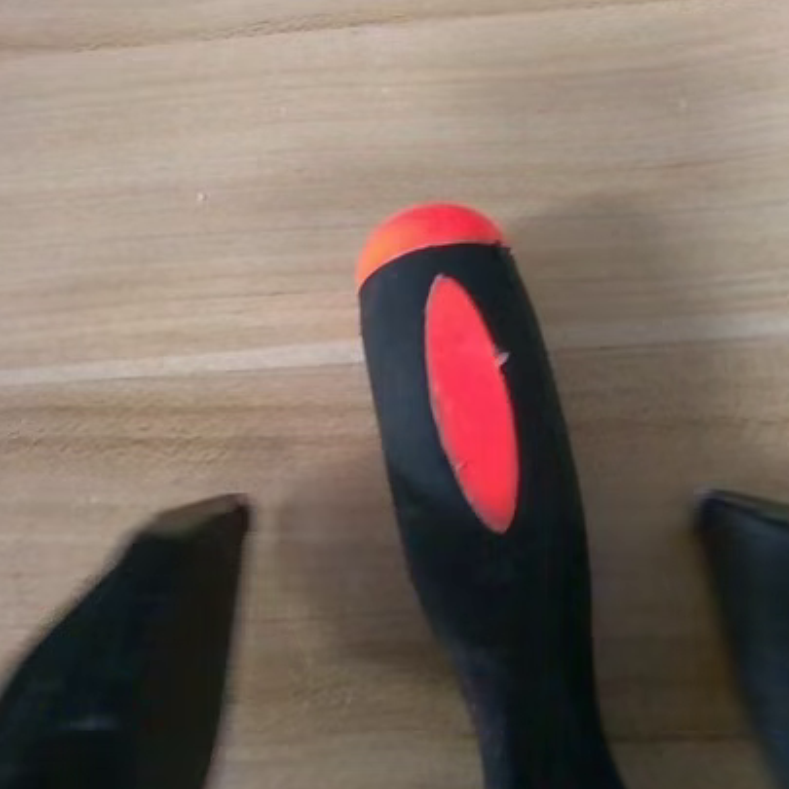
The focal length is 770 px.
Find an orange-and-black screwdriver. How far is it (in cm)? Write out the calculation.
Location: (472, 421)
Endpoints: (410, 567), (582, 532)
Size in the image = √((582 − 410)² + (567 − 532)²) = 176 px
Physical size ≈ 2.1 cm
Distance from the camera = focal length × physical size / size in the image = 770 × 2.1 / 176 = 9.2 cm
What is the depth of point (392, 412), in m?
0.096
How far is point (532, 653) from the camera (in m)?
0.087
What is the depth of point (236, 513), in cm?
10.2
